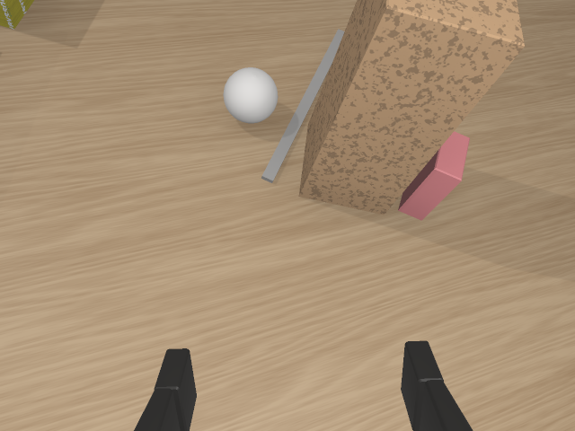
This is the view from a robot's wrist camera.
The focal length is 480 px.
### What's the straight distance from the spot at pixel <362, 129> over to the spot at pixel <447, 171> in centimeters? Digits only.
7.2

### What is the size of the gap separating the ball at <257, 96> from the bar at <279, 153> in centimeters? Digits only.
1.7

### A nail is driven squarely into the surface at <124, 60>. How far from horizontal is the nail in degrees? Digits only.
90

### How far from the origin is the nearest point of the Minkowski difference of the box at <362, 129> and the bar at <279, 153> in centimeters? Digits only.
0.4

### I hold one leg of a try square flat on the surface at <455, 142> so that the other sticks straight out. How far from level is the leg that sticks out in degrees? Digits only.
90

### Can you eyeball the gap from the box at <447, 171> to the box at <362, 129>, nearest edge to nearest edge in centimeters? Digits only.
1.1

